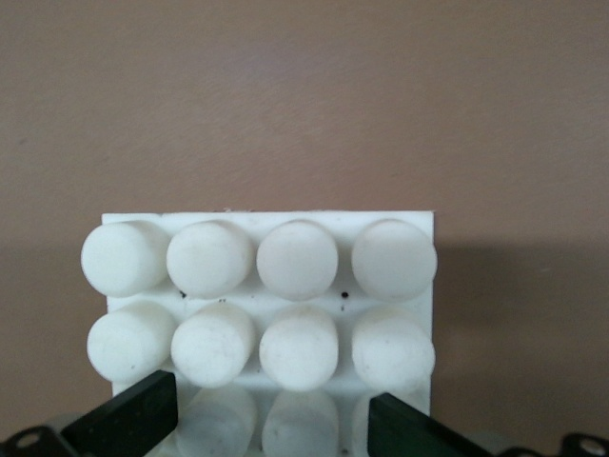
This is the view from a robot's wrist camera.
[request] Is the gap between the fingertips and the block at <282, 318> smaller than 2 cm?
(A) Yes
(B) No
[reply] B
